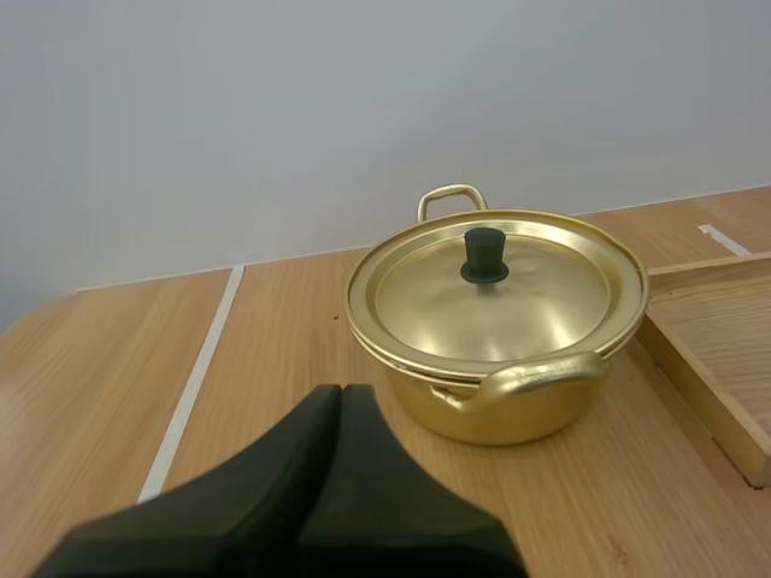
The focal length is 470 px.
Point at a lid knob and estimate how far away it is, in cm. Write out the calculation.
Position in the image: (483, 267)
Edge pixels: (484, 228), (484, 282)
Size in the image = 282 - 228 = 54 px
True size ≈ 3.0 cm
Distance = focal length · true size / size in the image = 470 · 3.0 / 54 = 26.1 cm
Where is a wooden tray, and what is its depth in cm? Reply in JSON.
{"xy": [705, 331], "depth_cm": 30.2}
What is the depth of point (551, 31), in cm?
38.5
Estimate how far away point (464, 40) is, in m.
0.385
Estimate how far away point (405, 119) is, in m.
0.417
